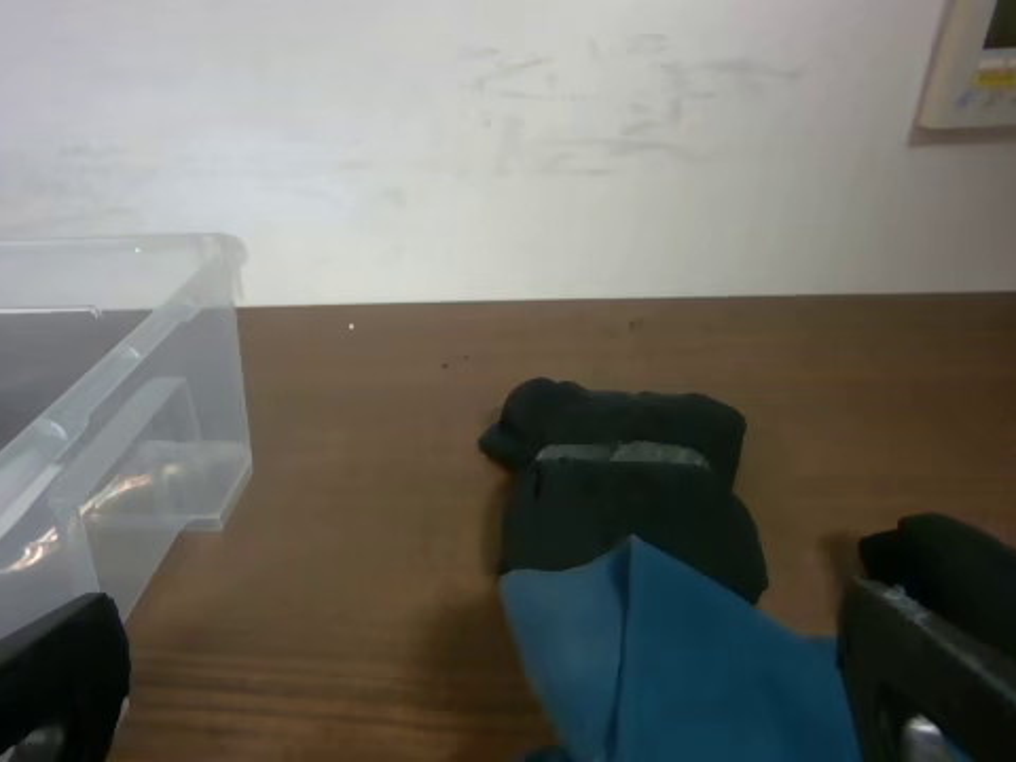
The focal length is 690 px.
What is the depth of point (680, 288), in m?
0.61
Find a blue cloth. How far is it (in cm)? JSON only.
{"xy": [672, 676], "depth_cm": 20.0}
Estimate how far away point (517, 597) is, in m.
0.22
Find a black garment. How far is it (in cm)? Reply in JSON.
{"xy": [557, 413], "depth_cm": 40.4}
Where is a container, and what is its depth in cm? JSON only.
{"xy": [60, 341], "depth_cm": 41.1}
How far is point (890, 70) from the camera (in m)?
0.51
